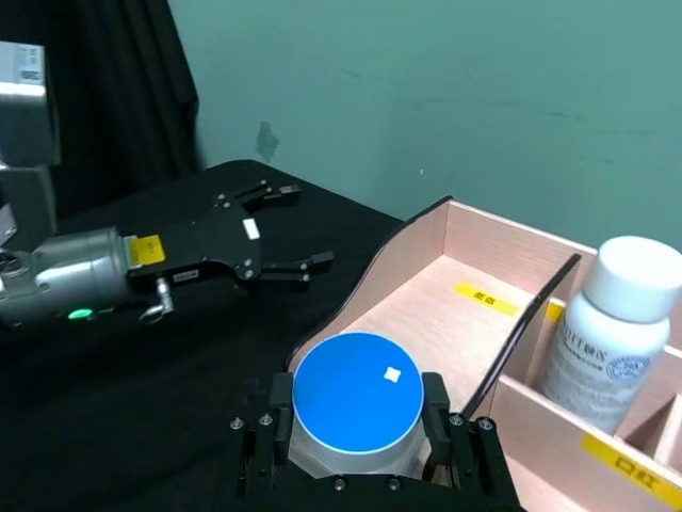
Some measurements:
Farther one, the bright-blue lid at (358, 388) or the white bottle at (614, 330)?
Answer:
The white bottle is farther.
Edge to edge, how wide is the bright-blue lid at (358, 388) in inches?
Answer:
Somewhere near 1.8 inches.
